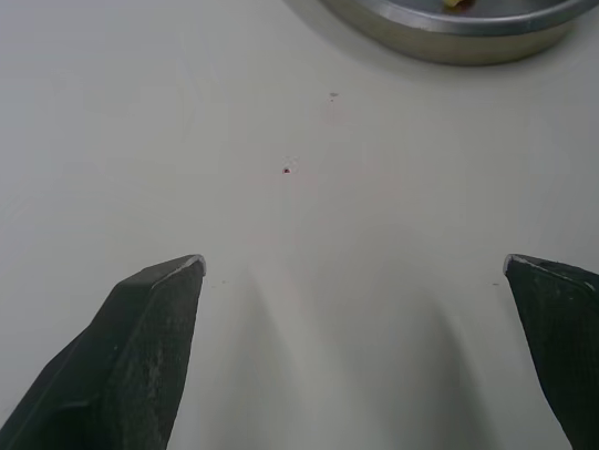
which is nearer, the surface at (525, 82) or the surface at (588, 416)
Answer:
surface at (588, 416)
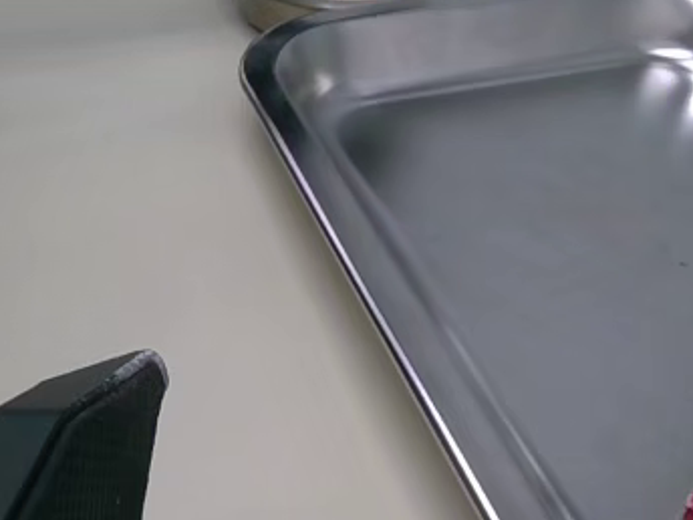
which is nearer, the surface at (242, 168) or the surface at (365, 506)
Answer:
surface at (365, 506)
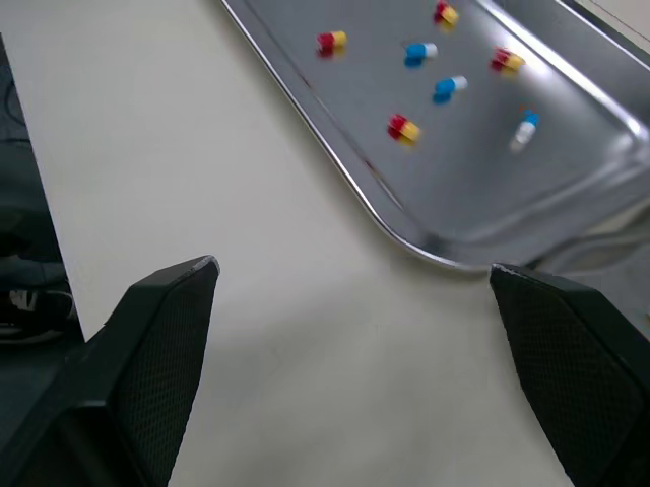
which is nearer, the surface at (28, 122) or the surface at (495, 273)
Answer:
surface at (495, 273)
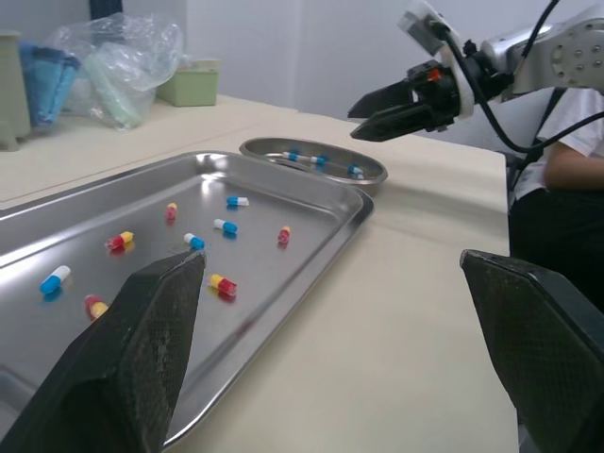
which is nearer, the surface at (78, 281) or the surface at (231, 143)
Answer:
surface at (78, 281)
